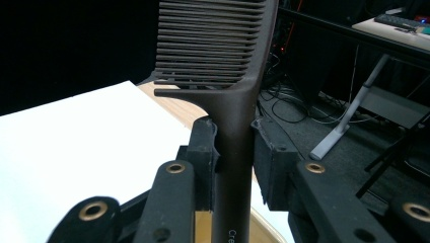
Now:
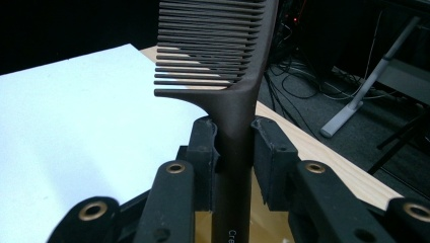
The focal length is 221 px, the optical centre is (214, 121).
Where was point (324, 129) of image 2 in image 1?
[313, 152]
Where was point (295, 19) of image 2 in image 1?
[282, 49]
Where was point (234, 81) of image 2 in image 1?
moved
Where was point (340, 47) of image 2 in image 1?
[324, 74]
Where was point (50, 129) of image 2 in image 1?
[54, 162]
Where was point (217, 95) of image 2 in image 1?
moved
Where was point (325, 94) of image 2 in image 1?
[313, 118]
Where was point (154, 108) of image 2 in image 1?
[150, 141]
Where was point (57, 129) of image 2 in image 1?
[61, 162]
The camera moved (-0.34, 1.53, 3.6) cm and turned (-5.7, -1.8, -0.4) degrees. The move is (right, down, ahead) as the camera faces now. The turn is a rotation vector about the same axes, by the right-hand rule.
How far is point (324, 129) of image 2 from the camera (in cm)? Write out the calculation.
Match in image 1: (313, 152)
Lens distortion: small
Without the rotation = (313, 152) rotated by (5.7, 1.8, 0.4) degrees = (320, 131)
Parallax in x = 320 - 324 = -4 px, too small to triangulate
Estimated depth ≈ 126.3 cm
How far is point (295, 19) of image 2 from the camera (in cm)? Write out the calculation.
Match in image 1: (282, 49)
Lens distortion: small
Without the rotation = (282, 49) rotated by (5.7, 1.8, 0.4) degrees = (293, 23)
Parallax in y = 23 - 19 = 4 px, too small to triangulate
Estimated depth ≈ 174.2 cm
